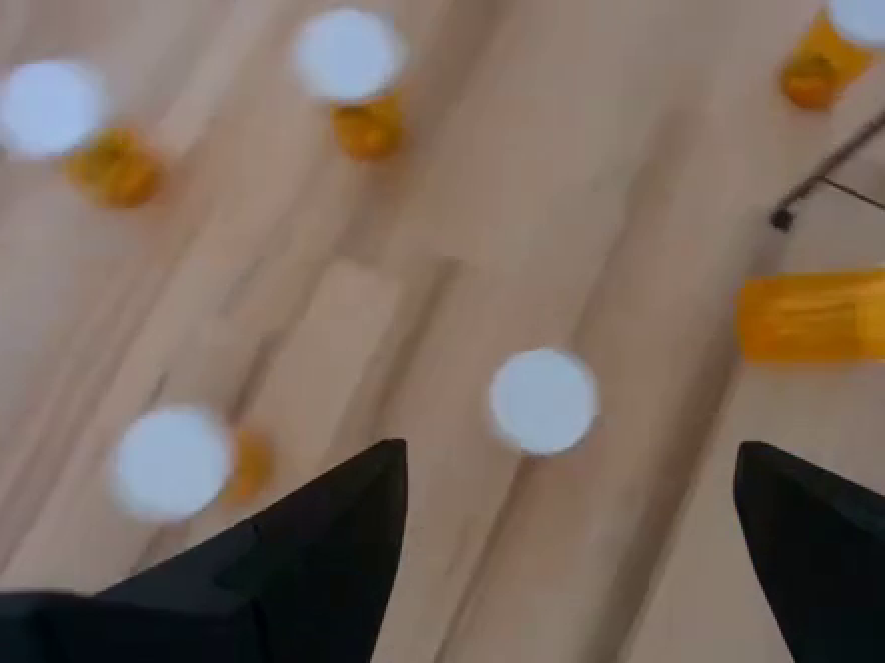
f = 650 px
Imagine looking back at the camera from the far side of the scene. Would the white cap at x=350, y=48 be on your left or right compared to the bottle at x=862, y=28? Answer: right
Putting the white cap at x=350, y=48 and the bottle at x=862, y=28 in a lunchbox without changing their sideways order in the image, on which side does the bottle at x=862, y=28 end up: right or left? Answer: right
